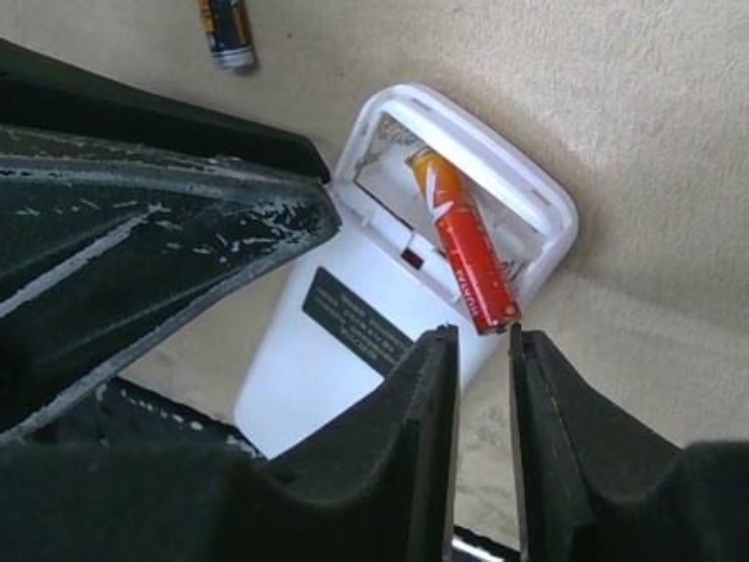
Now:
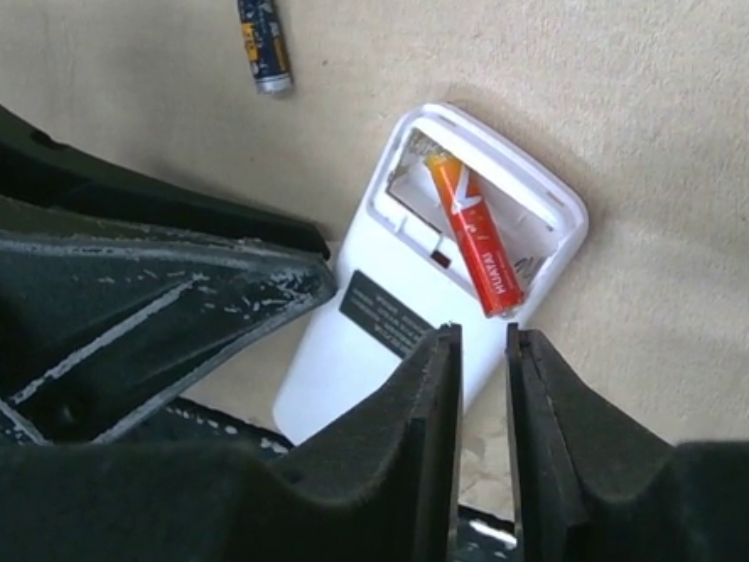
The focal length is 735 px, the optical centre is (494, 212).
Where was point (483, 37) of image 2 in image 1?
[464, 12]
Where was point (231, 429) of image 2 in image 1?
[197, 425]
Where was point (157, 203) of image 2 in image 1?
moved
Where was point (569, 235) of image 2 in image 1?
[555, 238]
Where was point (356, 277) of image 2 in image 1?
[320, 274]
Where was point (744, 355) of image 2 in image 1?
out of view
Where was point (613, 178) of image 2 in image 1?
[607, 176]
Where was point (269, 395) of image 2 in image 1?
[232, 393]
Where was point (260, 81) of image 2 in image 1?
[218, 55]
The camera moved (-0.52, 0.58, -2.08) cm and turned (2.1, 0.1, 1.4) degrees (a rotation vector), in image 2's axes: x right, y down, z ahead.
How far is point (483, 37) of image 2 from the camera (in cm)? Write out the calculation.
Same point in image 1: (464, 12)
Lens distortion: small
Without the rotation = (464, 12) rotated by (-2.1, -0.1, -1.4) degrees = (458, 41)
Parallax in x = 458 − 483 = -25 px
Pixels from centre = 458 − 494 = -36 px
Depth = (focal length × move right − pixels from centre × move ahead) ÷ parallax = (735 × (-0.52) − (-36) × (-2.08)) ÷ (-25) = (-382.2 − 74.88) ÷ (-25) = -457.08 ÷ (-25) = 18.3 cm
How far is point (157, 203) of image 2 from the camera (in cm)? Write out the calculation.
Same point in image 1: it moved, so can't triangulate
Depth by eye ≈ 19.9 cm
